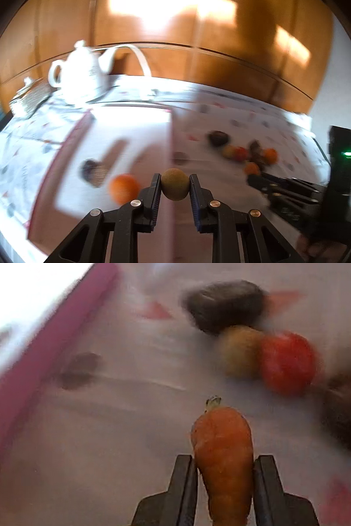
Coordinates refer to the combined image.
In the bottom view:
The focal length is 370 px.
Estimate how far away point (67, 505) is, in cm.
15.6
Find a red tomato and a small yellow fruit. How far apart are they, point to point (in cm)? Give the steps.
Red tomato: pixel (287, 361), depth ≈ 16.9 cm
Small yellow fruit: pixel (238, 351), depth ≈ 18.0 cm
Offset across the image ≈ 2.3 cm
Depth offset = 18.0 - 16.9 = 1.1 cm
Total distance = √(offset across the image² + depth offset²) = √(2.3² + 1.1²) = 2.5 cm
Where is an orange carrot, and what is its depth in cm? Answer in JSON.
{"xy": [226, 477], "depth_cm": 11.4}
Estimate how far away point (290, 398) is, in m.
0.18
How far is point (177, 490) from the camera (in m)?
0.10
